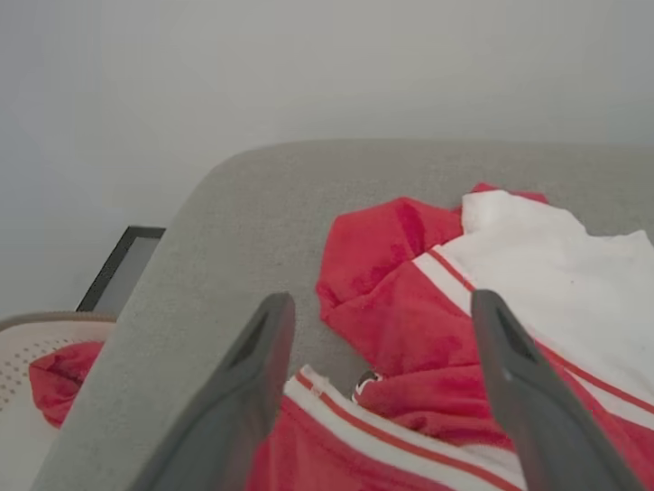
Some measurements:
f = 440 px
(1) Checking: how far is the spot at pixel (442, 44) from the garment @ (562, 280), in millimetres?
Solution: Around 280mm, point to point.
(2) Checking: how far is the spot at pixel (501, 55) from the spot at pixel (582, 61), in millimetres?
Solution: Around 76mm, point to point.
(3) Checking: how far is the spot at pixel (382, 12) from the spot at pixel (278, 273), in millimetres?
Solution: Around 271mm, point to point.
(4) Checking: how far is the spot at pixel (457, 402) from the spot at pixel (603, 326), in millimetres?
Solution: Around 117mm, point to point.
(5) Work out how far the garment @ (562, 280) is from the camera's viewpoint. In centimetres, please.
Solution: The camera is 23.1cm from the garment @ (562, 280).
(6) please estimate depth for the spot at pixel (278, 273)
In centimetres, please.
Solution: Roughly 30.8cm from the viewpoint.
